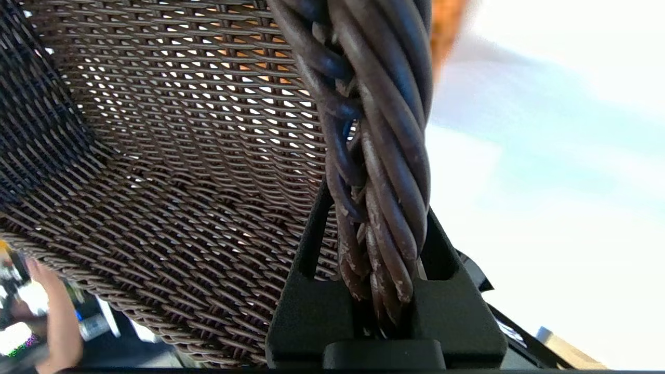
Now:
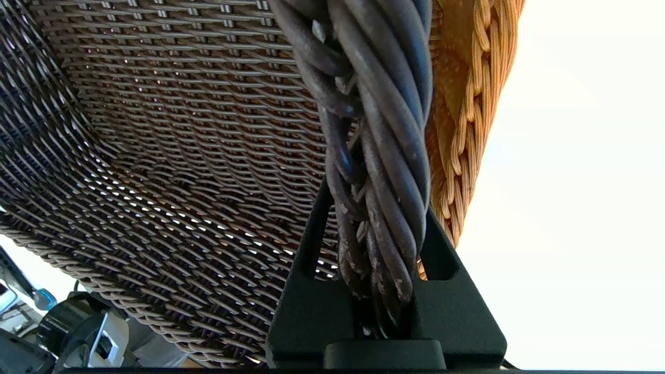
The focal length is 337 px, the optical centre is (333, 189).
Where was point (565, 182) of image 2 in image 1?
[565, 96]
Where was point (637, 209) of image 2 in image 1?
[630, 123]
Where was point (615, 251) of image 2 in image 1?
[608, 172]
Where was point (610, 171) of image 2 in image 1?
[606, 83]
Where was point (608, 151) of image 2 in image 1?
[605, 62]
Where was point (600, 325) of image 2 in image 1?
[591, 263]
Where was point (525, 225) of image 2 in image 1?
[527, 143]
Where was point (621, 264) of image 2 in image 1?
[613, 187]
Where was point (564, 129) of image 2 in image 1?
[567, 41]
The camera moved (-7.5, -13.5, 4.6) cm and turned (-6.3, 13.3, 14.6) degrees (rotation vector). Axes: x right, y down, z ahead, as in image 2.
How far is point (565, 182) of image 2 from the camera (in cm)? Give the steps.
In image 1: (565, 96)
Lens distortion: small
Corrected for the turn = (565, 96) rotated by (6.3, -13.3, -14.6) degrees = (440, 25)
Disparity in y = 25 - 182 = -157 px
Pixels from centre = 25 - 189 = -164 px
Depth = (focal length * move down - pixels from centre * move ahead) / disparity = (337 * (-13.5) - (-164) * 4.6) / (-157) = (-4549.5 - (-754.4)) / (-157) = -3795.1 / (-157) = 24.2 cm
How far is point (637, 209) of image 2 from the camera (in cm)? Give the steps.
In image 1: (630, 123)
Lens distortion: small
Corrected for the turn = (630, 123) rotated by (6.3, -13.3, -14.6) degrees = (495, 40)
Disparity in y = 40 - 209 = -169 px
Pixels from centre = 40 - 189 = -149 px
Depth = (focal length * move down - pixels from centre * move ahead) / disparity = (337 * (-13.5) - (-149) * 4.6) / (-169) = (-4549.5 - (-685.4)) / (-169) = -3864.1 / (-169) = 22.9 cm
